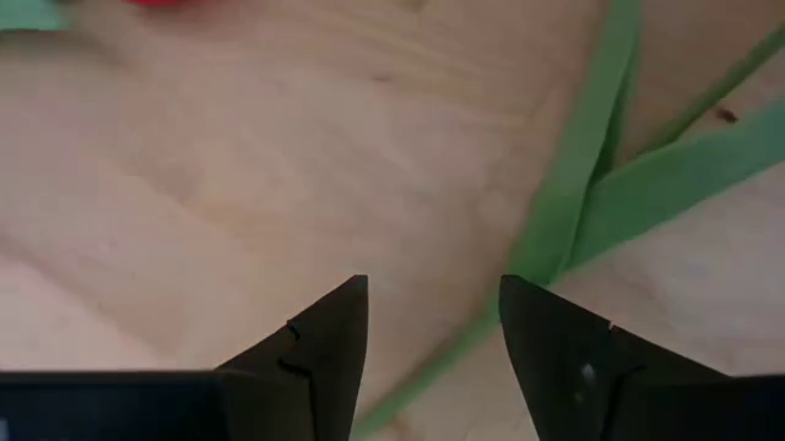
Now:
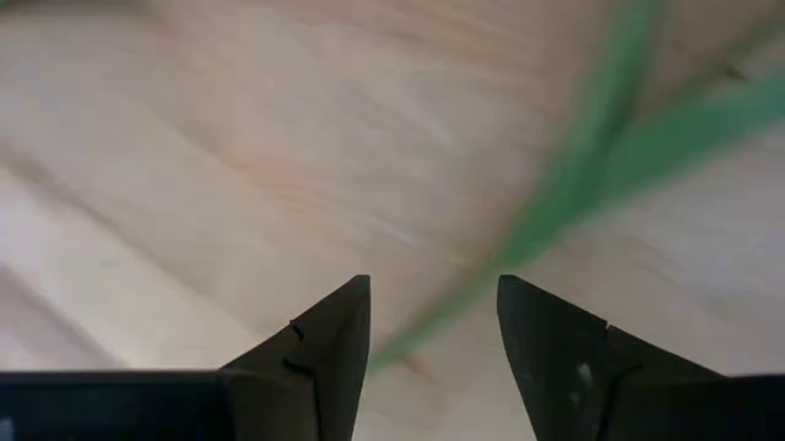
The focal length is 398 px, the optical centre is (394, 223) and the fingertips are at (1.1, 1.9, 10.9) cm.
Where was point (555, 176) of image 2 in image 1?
[543, 219]
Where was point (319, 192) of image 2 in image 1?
[295, 243]
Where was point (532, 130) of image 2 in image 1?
[518, 174]
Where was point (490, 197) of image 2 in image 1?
[476, 246]
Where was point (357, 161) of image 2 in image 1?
[335, 209]
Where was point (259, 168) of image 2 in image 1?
[230, 218]
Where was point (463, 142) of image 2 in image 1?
[446, 188]
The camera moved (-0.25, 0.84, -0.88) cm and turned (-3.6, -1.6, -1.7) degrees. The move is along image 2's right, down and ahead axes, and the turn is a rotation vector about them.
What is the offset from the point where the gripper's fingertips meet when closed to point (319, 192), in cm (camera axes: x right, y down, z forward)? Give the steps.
In image 1: (295, 243)
Lens distortion: small
Without the rotation = (295, 243) rotated by (3.6, 1.6, 1.7) degrees = (307, 215)
Shift in y = 215 - 192 = 23 px
Pixels from centre = 215 - 223 = -8 px
Depth = (focal length * move down - pixels from centre * move ahead) / shift = (398 * 0.84 - (-8) * (-0.88)) / 23 = (334.32 - 7.04) / 23 = 327.28 / 23 = 14.2 cm
Right of the camera = (x - centre x) * depth / focal length = (319 - 394) * 14.2 / 398 = -2.7 cm
Down from the camera = (y - centre y) * depth / focal length = (192 - 223) * 14.2 / 398 = -1.1 cm
From the fingertips = (right, down, depth) - fingertips = (-2.7, -1.1, 14.2) - (1.1, 1.9, 10.9) = (-3.8, -3.0, 3.3) cm
If I closed now, would that point be between the fingertips? no
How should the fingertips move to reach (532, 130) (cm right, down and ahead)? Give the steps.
In image 1: (518, 174)
Lens distortion: small
Without the rotation = (518, 174) rotated by (3.6, 1.6, 1.7) degrees = (533, 152)
Shift in y = 152 - 130 = 22 px
Pixels from centre = 152 - 223 = -71 px
Depth = (focal length * move down - pixels from centre * move ahead) / shift = (398 * 0.84 - (-71) * (-0.88)) / 22 = (334.32 - 62.48) / 22 = 271.84 / 22 = 12.4 cm
Right of the camera = (x - centre x) * depth / focal length = (532 - 394) * 12.4 / 398 = 4.3 cm
Down from the camera = (y - centre y) * depth / focal length = (130 - 223) * 12.4 / 398 = -2.9 cm
From the fingertips = (right, down, depth) - fingertips = (4.3, -2.9, 12.4) - (1.1, 1.9, 10.9) = (3.2, -4.8, 1.5) cm
If I closed now, would that point be between the fingertips? no
